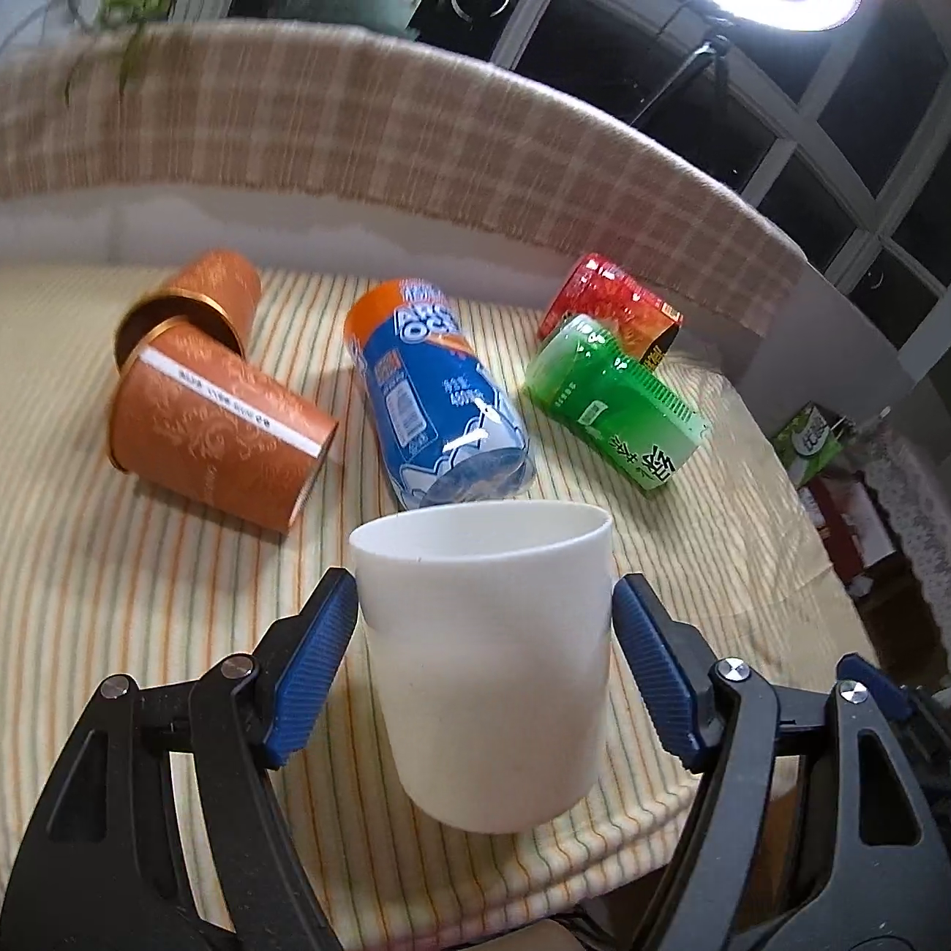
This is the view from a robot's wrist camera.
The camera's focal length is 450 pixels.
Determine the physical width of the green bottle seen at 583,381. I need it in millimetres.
Just about 63 millimetres.
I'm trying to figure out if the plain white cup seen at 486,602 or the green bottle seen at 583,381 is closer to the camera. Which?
The plain white cup sits closer.
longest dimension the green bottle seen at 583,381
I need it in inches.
I'd say 4.5 inches.
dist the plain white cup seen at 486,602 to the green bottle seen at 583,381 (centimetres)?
Roughly 20.8 centimetres in a straight line.
